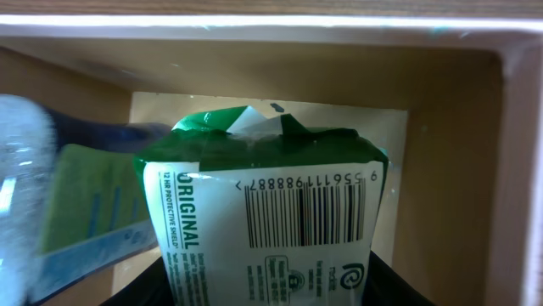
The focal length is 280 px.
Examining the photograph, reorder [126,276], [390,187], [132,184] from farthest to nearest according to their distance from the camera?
[126,276], [390,187], [132,184]

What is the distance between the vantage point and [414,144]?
0.473ft

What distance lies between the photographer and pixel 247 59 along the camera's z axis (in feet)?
0.337

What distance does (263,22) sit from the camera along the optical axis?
76mm

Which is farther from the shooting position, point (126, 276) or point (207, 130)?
point (126, 276)

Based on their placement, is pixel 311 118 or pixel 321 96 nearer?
pixel 321 96

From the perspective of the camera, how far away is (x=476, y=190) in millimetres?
84

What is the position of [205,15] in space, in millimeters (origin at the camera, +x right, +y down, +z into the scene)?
(-18, -39, 79)

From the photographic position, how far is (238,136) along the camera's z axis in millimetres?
74

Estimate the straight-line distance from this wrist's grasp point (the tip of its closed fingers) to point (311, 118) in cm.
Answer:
9.6

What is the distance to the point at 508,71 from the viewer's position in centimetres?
7.3

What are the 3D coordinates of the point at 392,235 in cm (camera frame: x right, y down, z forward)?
(7.2, 4.8, 15.9)

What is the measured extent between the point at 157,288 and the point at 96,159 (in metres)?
0.074

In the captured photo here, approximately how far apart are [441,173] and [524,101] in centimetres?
4.9

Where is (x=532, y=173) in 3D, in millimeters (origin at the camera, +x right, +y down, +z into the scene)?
(61, 5, 64)

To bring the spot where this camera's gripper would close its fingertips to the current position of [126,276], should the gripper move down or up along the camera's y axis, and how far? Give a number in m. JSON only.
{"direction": "down", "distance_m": 0.052}

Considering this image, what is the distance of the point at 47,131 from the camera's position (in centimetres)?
9.4

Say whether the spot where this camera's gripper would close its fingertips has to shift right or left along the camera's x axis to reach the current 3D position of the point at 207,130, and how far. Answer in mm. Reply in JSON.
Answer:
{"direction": "left", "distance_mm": 17}

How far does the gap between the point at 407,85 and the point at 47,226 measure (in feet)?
0.480

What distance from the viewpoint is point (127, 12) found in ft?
0.278

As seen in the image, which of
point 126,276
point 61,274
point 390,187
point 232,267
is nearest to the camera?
point 232,267

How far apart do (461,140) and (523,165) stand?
3.2 cm

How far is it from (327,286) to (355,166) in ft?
0.095

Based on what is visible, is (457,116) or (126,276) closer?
(457,116)

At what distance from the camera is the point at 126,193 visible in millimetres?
128

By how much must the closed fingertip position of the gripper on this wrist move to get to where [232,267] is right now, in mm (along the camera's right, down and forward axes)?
(-8, -9, -34)

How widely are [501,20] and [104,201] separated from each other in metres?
0.146
